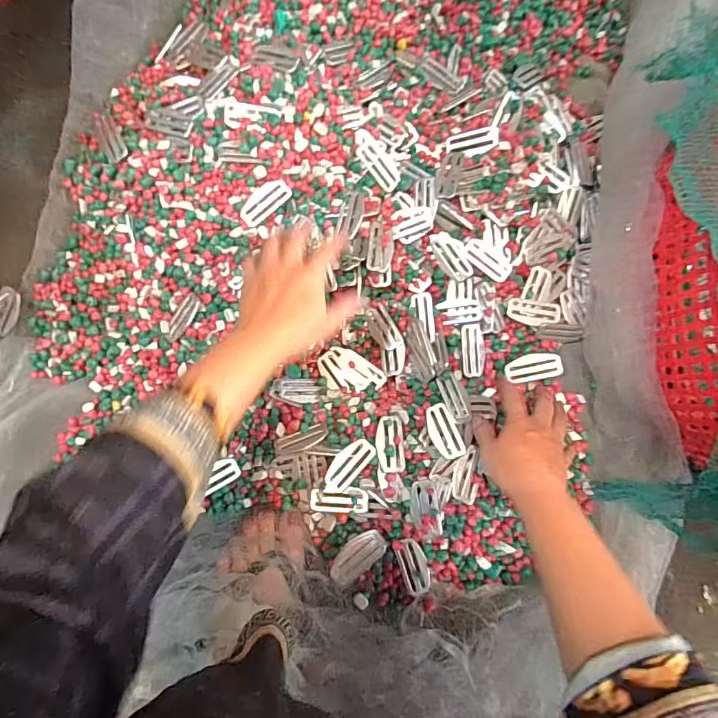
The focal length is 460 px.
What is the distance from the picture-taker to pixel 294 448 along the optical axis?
492 mm

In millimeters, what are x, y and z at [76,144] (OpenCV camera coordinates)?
(-328, -249, 530)

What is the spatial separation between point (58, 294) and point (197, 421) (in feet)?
1.067

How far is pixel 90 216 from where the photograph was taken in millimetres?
525

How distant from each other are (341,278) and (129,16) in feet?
1.310

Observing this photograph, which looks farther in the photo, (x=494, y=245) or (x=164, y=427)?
(x=494, y=245)

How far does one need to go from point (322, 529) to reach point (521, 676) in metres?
0.235

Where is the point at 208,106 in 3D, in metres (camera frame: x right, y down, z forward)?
(-0.167, -0.281, 0.507)

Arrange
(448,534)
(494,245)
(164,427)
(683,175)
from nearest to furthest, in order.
(164,427) → (683,175) → (448,534) → (494,245)

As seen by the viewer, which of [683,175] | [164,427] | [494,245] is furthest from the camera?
[494,245]

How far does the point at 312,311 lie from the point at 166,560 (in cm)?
21.9

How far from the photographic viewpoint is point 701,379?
1.413ft

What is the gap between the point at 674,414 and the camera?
466 millimetres

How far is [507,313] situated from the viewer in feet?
1.724

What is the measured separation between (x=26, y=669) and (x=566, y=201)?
2.009 feet

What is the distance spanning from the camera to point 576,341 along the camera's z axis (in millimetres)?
533

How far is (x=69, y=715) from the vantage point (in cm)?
18.0

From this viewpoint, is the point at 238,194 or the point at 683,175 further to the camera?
the point at 238,194

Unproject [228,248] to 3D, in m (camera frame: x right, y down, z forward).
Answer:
(-0.142, -0.120, 0.496)

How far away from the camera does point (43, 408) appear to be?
0.487m

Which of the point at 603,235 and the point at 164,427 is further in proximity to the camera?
the point at 603,235

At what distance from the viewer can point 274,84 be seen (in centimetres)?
50.5
